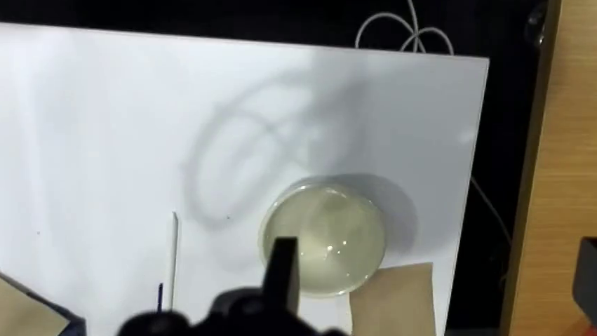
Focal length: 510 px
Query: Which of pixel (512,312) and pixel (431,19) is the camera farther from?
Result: Pixel (431,19).
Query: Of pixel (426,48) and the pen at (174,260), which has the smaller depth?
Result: The pen at (174,260).
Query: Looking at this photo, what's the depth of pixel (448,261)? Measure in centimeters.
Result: Roughly 60.7 centimetres.
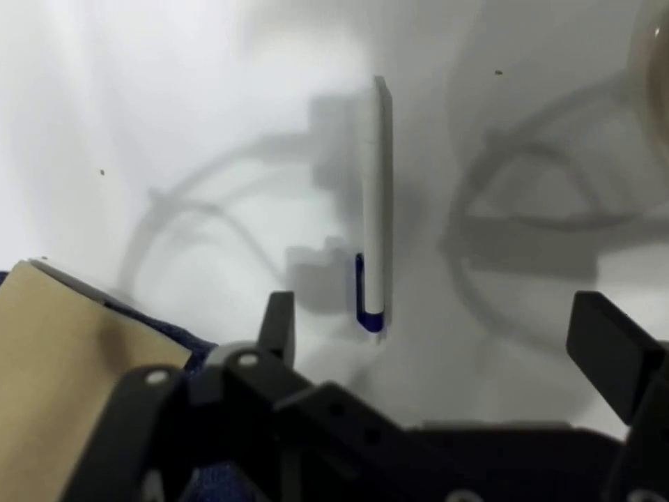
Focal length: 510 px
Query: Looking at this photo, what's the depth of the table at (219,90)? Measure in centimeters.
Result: Roughly 23.9 centimetres.
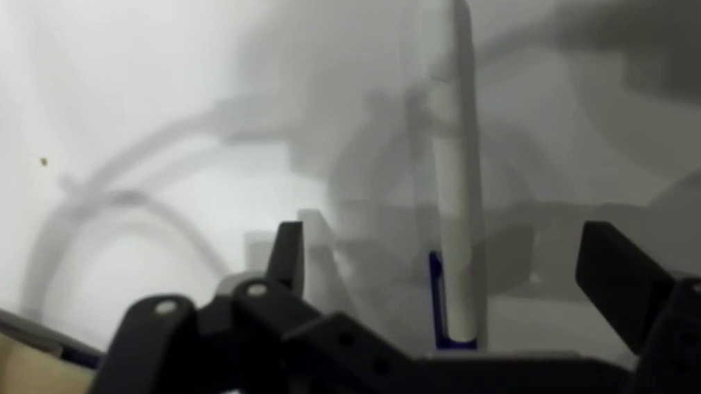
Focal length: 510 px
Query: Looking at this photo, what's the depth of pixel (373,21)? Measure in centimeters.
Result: Roughly 15.3 centimetres.
